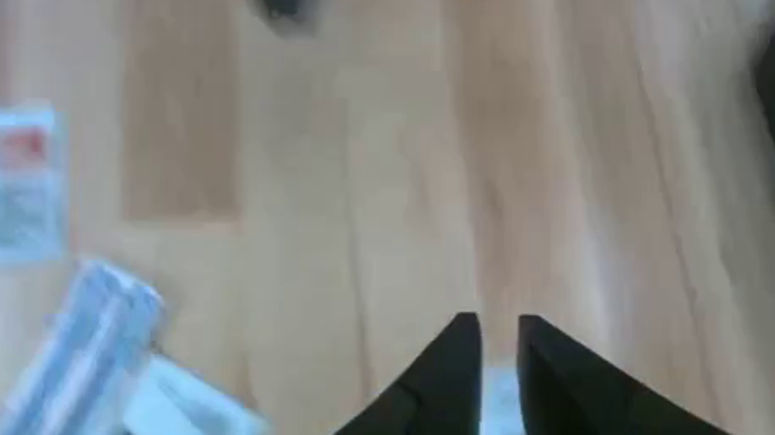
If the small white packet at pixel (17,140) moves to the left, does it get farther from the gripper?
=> Yes.
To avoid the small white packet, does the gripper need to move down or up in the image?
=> Down.
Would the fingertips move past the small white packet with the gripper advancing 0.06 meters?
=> No.
